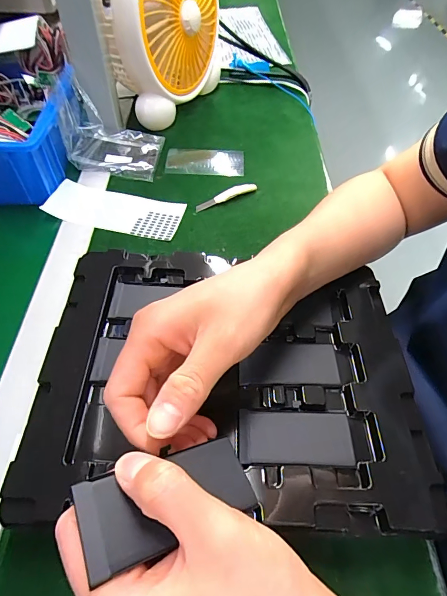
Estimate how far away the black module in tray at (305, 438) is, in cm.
24.8
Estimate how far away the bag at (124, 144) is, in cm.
48.1
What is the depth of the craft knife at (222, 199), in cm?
46.3
